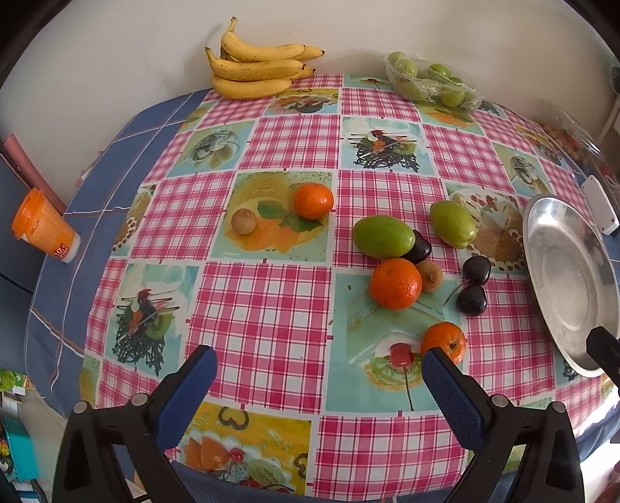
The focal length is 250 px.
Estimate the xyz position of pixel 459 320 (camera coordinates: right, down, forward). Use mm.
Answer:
(128, 56, 177)

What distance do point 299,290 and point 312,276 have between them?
0.02 m

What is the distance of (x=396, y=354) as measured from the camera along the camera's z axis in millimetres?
170

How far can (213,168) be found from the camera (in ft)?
0.96

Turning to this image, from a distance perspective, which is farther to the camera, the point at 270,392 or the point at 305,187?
the point at 305,187

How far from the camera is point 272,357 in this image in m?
0.18

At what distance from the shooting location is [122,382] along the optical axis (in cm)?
17.0

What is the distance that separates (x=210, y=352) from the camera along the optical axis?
9.6cm

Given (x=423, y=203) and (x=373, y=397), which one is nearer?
(x=373, y=397)

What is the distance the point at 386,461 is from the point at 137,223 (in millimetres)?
373

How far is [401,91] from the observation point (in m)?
0.34

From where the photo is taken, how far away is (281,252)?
0.22 meters

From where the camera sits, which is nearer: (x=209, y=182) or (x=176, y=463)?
(x=176, y=463)

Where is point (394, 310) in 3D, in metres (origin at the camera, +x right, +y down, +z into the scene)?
(0.063, 0.044, 0.173)

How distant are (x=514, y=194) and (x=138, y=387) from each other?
49.2 centimetres

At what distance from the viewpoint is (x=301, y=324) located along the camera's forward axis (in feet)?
0.62

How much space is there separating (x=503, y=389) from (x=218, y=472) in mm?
254
